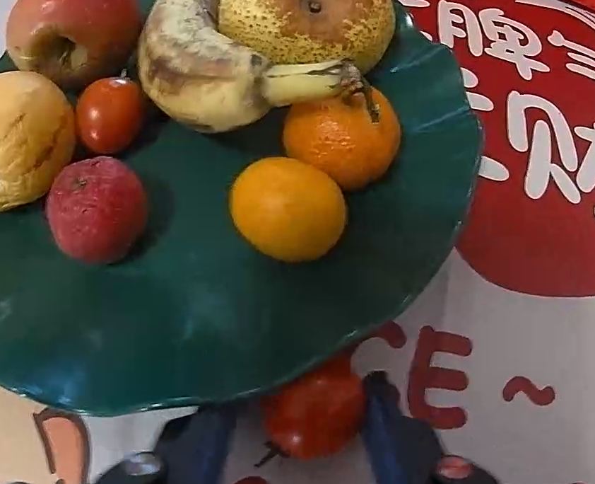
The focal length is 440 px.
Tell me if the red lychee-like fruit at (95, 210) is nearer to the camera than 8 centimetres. no
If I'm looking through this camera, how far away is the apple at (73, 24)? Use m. Depth: 0.149 metres.
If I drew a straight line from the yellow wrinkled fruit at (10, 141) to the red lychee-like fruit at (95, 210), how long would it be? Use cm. 4.3 centimetres or so.
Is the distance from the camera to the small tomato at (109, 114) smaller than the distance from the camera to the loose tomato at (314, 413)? no
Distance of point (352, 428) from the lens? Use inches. Roughly 4.2 inches from the viewpoint.
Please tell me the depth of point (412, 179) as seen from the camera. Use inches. It's about 5.7 inches away.
